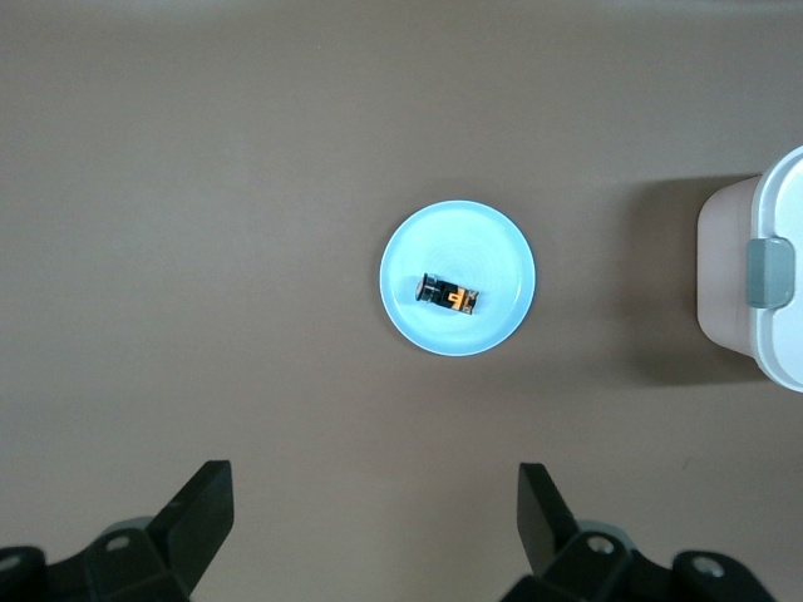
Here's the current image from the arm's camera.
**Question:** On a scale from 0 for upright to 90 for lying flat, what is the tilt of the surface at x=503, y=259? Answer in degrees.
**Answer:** 79

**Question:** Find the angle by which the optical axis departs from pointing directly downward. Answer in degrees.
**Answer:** 5

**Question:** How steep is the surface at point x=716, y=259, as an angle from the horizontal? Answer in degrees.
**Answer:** 82

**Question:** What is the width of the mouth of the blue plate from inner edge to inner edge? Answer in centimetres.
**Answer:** 17.3

